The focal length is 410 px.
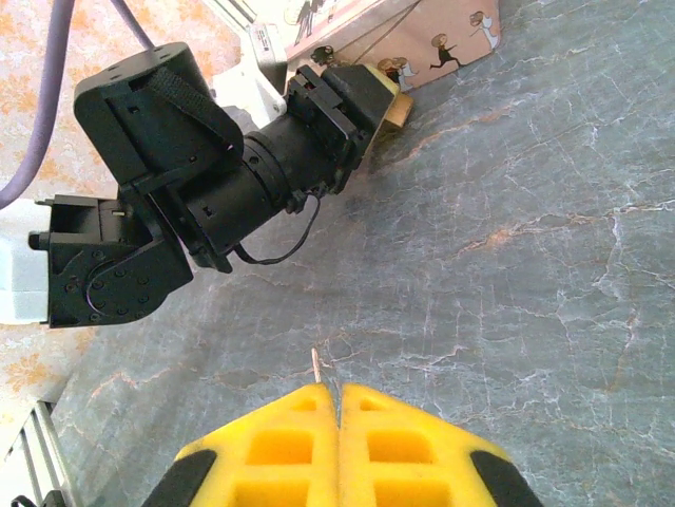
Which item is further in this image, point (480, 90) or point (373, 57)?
point (373, 57)

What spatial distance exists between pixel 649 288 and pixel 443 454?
0.602ft

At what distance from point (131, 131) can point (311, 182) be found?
0.119 metres

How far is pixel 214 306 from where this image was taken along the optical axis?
0.423 m

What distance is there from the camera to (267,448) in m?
0.072

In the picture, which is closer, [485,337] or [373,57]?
[485,337]

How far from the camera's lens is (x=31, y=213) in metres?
0.232

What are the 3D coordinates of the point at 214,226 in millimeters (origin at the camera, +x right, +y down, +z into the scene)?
(-77, -14, 250)

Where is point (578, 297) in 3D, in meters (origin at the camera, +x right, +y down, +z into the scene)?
(0.122, 0.024, 0.210)

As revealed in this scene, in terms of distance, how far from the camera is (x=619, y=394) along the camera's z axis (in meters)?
0.183

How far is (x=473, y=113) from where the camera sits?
30.9 cm

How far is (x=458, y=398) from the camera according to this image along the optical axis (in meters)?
0.227

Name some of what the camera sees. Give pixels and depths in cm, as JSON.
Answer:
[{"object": "key", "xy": [315, 363], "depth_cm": 29.2}]

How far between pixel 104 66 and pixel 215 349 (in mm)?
510

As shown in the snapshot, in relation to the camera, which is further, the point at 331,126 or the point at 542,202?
the point at 331,126

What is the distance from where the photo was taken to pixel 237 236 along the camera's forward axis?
0.266 meters

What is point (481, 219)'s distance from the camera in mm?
266

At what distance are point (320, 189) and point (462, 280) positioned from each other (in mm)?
129
